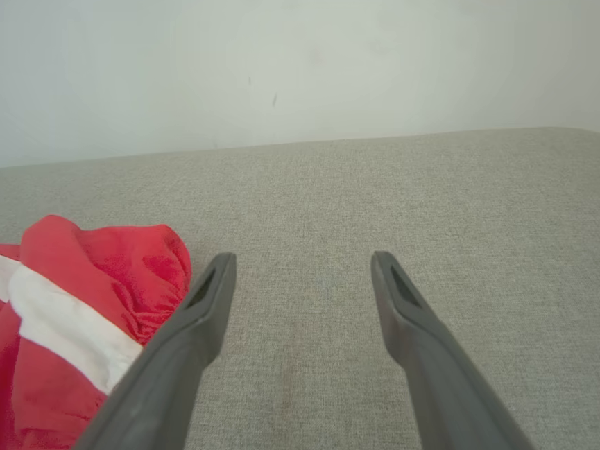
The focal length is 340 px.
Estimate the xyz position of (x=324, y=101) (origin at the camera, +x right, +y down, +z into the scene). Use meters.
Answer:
(0.037, -0.189, 0.521)

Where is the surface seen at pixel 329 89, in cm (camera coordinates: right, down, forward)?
(4.4, -20.2, 50.7)

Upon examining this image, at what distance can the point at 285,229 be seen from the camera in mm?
274

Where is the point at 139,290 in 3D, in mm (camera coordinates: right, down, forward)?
(-87, 36, 186)

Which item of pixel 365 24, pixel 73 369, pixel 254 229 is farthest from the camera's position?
pixel 365 24

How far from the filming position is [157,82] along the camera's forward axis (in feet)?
1.74

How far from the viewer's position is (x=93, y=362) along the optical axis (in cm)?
15.9

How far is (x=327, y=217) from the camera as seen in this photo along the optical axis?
279 millimetres

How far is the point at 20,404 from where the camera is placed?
14.6 centimetres

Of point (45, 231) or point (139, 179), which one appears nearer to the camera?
point (45, 231)

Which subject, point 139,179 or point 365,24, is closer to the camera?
point 139,179

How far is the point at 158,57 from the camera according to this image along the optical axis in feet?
1.66

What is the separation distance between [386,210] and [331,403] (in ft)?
0.51

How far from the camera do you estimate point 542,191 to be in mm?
280

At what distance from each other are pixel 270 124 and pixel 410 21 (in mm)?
248

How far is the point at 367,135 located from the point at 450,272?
36.6 centimetres

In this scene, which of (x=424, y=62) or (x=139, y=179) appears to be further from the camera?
(x=424, y=62)

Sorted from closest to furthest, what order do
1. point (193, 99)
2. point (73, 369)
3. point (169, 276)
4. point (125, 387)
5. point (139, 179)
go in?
point (125, 387) → point (73, 369) → point (169, 276) → point (139, 179) → point (193, 99)

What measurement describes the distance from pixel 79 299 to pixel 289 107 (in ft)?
1.42

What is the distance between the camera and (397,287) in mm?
90

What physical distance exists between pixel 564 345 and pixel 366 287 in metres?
0.12

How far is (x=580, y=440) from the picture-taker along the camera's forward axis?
5.88 inches

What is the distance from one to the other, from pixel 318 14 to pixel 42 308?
447 mm
